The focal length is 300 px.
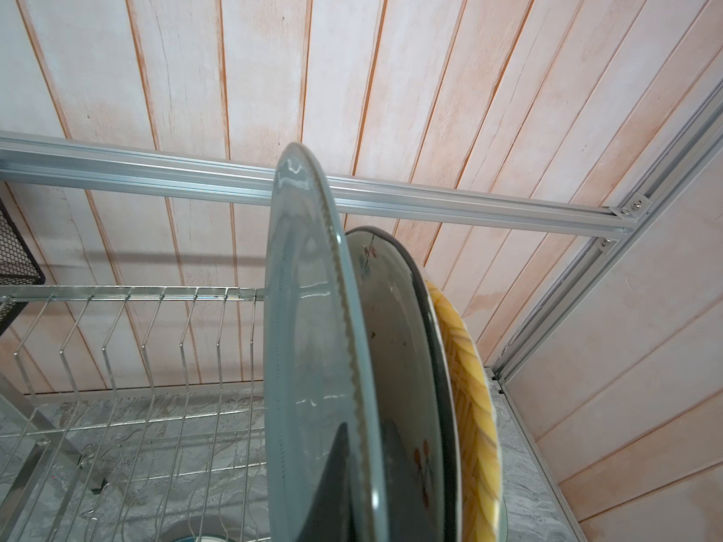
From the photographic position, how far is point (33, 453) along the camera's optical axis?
0.982 feet

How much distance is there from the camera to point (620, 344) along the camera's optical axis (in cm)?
48.4

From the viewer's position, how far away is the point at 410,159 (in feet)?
1.200

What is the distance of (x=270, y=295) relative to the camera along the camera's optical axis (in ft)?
0.662

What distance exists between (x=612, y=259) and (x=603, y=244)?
0.033 meters

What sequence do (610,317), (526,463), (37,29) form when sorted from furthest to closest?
(526,463) > (610,317) > (37,29)

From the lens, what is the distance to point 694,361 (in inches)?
15.79

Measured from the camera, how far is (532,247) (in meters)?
0.496

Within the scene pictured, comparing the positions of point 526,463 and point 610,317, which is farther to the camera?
point 526,463

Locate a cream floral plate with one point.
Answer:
[397, 352]

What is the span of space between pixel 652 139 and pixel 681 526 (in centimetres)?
48.7

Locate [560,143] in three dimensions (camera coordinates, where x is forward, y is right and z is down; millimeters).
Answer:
(382, 254, -153)

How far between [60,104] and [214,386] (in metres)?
0.416

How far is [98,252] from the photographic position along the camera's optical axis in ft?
1.208

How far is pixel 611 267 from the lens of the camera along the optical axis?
1.619 feet

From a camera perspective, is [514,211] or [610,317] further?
[610,317]

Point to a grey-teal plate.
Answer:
(307, 352)

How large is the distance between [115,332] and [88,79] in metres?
0.326

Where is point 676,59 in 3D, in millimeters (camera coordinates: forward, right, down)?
(335, 354, -222)

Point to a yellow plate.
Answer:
(467, 375)
